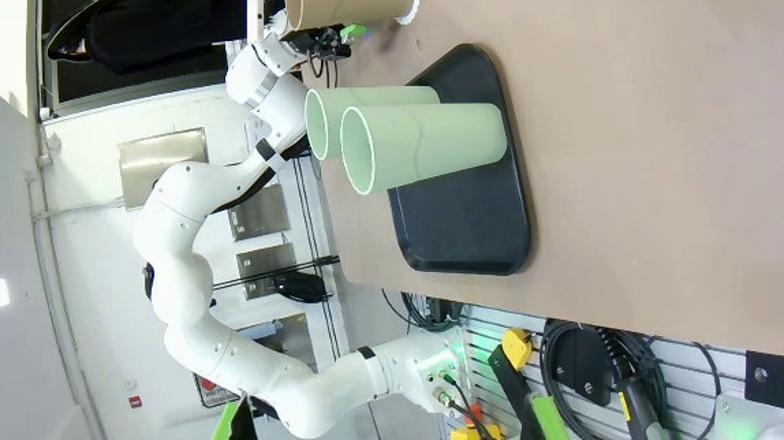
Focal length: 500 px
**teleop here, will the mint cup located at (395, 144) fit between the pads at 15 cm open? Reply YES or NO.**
YES

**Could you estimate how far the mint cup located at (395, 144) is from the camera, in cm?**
44 cm

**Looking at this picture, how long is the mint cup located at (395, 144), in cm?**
17 cm

